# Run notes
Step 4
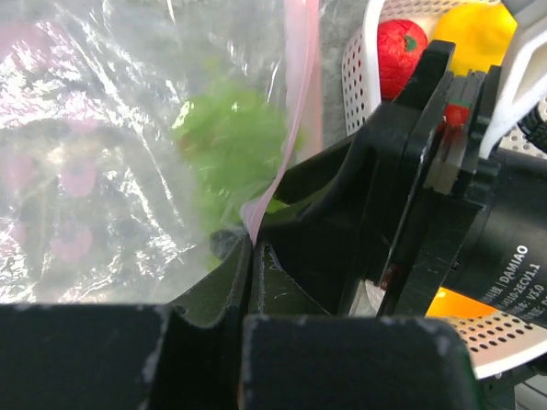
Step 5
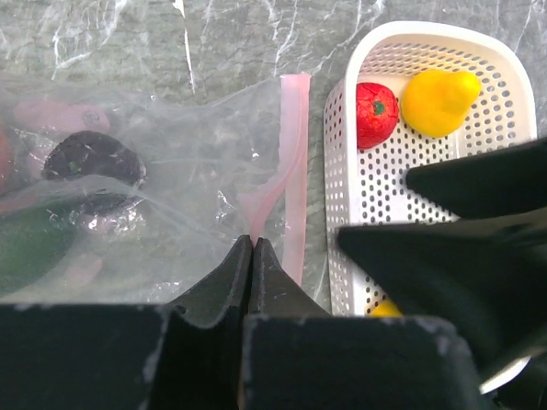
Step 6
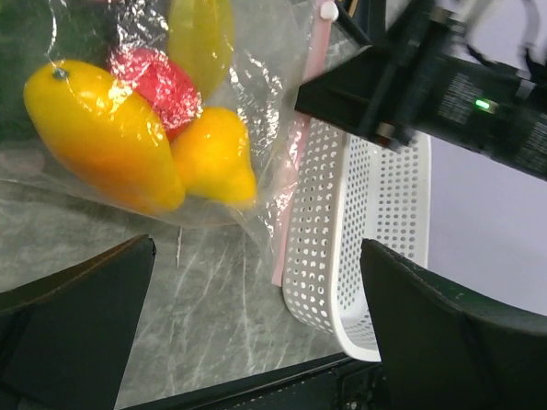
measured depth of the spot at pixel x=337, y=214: 13.3 inches
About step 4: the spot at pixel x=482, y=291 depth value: 4.7 inches
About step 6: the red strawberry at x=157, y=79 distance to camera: 9.3 inches
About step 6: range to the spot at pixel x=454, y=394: 2.9 inches
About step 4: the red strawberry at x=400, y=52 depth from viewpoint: 11.2 inches
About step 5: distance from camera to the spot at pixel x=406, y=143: 16.7 inches
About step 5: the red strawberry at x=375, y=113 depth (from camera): 13.0 inches
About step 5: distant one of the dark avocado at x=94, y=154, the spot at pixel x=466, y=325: the dark avocado at x=94, y=154
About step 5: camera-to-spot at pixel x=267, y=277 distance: 3.9 inches
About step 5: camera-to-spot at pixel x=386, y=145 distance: 16.3 inches
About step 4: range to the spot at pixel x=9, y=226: 10.7 inches
